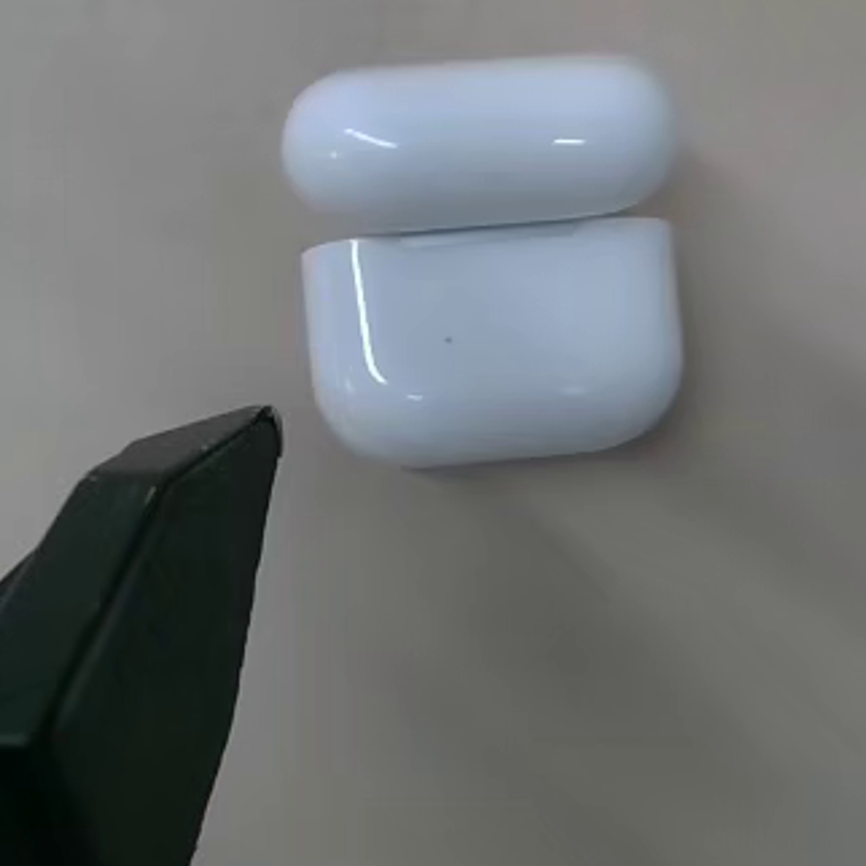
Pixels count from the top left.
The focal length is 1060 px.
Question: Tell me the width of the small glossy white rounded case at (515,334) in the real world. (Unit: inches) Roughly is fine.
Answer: roughly 2 in

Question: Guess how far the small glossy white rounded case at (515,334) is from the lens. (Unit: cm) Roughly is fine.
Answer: roughly 13 cm

